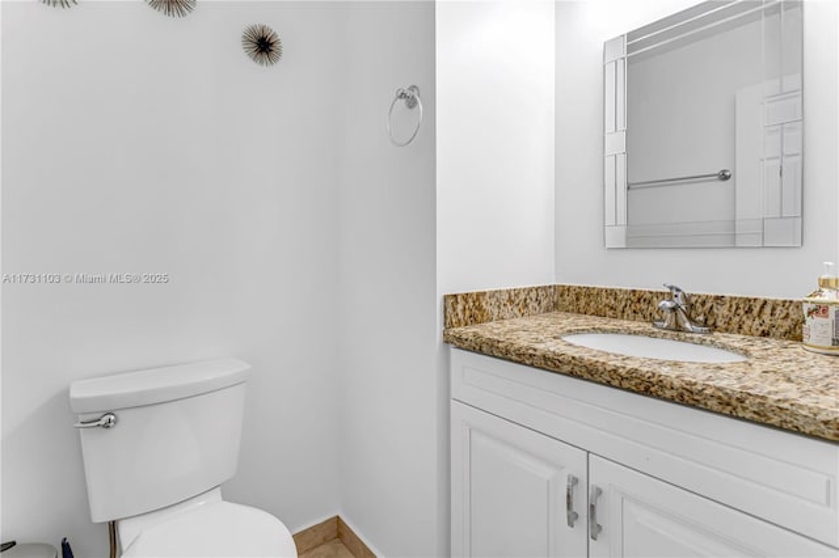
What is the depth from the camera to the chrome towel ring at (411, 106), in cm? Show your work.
Edge pixels: (404, 86), (404, 146)
Actual size parallel to the image plane ≈ 18.0 cm
Size in the image = 146 - 86 = 60 px
Focal length ≈ 430 px
Distance = focal length × actual size / size in the image = 430 × 18.0 / 60 = 129.0 cm
